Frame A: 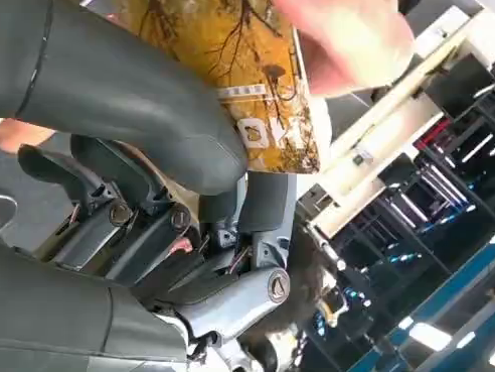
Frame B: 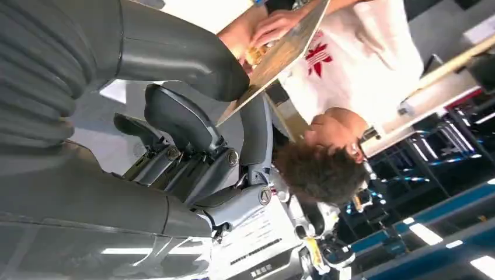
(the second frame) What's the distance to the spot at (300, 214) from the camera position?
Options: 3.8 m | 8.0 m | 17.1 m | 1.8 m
1.8 m
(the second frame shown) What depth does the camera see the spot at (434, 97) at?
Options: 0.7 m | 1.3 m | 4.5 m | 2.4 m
2.4 m
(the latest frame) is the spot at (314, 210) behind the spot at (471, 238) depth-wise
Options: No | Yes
No
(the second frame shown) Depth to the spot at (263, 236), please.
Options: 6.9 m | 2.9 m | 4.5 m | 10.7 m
6.9 m
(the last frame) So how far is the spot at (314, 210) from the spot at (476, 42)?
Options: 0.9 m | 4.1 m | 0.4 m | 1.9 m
1.9 m
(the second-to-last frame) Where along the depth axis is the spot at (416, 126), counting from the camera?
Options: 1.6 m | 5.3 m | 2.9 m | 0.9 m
2.9 m
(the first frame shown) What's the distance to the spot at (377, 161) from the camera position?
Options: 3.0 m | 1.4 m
3.0 m
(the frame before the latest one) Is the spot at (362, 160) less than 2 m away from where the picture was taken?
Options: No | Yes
No
